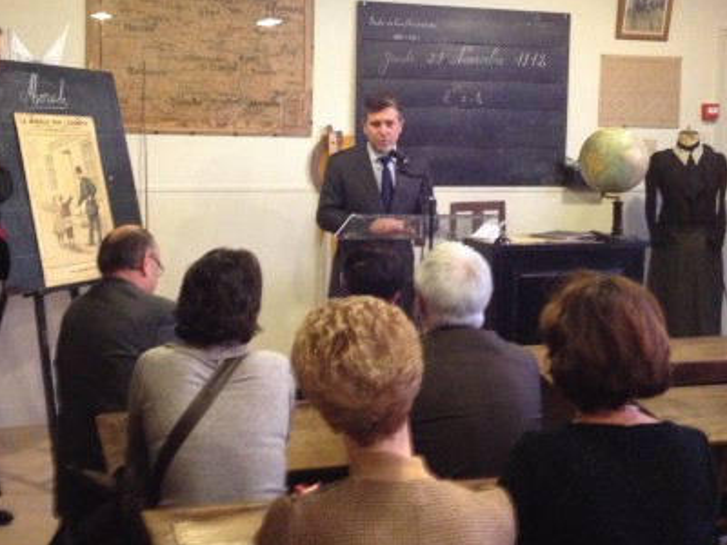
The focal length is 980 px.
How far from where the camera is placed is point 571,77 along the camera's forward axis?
5.40 meters

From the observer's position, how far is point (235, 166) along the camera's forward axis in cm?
484

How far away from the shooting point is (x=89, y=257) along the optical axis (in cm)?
408

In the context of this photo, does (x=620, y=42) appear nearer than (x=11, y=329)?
No

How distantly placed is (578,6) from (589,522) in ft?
14.1

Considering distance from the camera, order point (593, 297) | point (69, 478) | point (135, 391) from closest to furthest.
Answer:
point (593, 297)
point (135, 391)
point (69, 478)

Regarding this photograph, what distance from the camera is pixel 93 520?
7.37ft

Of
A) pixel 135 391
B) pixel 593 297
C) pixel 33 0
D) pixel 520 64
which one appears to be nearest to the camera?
pixel 593 297

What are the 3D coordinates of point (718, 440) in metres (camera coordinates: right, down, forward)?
(0.87, 0.41, 2.45)

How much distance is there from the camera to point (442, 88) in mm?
5148

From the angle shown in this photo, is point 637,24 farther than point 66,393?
Yes

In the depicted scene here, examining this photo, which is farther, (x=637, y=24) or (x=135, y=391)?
(x=637, y=24)

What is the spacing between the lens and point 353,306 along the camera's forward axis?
1.54 meters

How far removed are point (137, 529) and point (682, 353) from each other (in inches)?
82.8

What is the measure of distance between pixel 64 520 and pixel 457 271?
46.0 inches

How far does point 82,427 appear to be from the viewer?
2.61m

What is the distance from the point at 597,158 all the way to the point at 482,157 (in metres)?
0.61

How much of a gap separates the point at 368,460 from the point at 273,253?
359cm

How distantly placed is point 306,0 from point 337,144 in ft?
2.40

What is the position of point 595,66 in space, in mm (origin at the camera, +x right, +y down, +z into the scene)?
(1297, -1154, 5447)

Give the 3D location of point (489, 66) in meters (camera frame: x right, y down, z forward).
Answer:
(0.68, -1.11, 5.23)

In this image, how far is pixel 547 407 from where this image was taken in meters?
2.95

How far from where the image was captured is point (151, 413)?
2.01 metres
